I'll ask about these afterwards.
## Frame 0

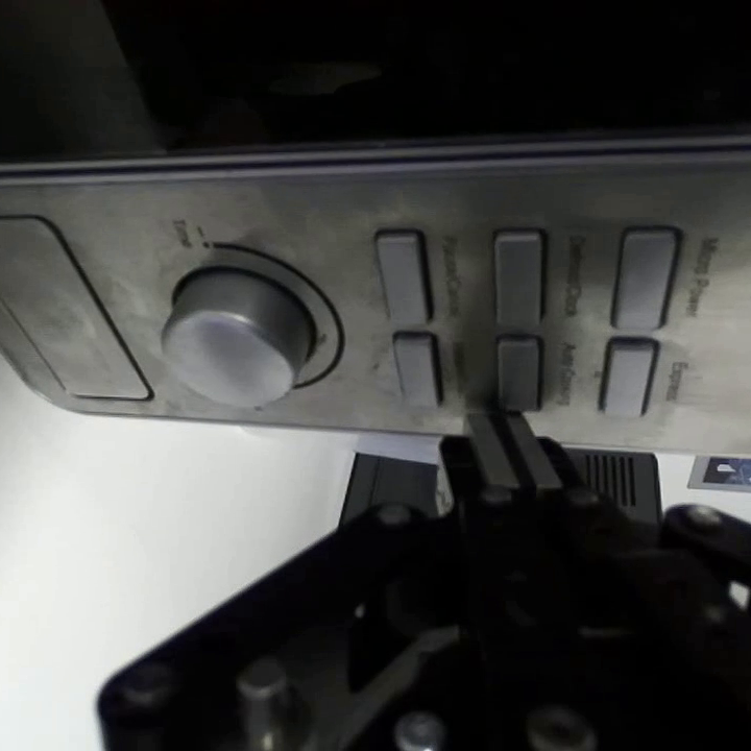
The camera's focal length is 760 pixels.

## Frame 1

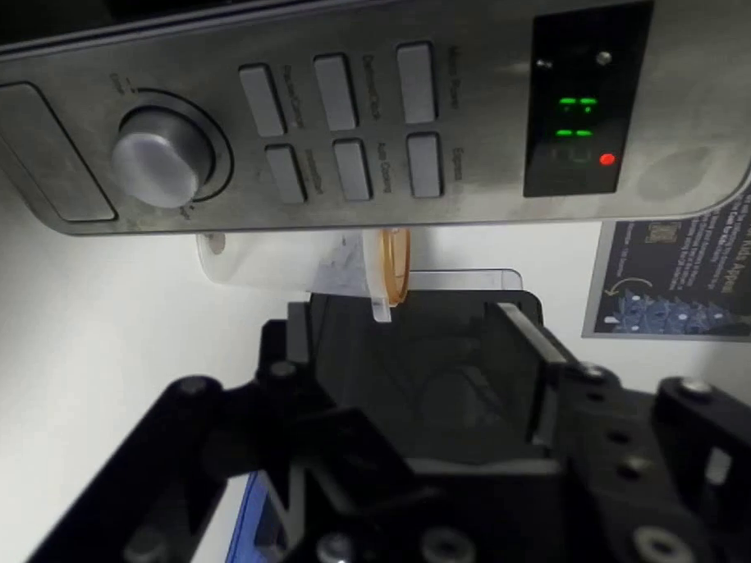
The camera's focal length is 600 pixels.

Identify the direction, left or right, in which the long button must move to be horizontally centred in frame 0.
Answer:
Left.
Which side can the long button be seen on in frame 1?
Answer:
Left.
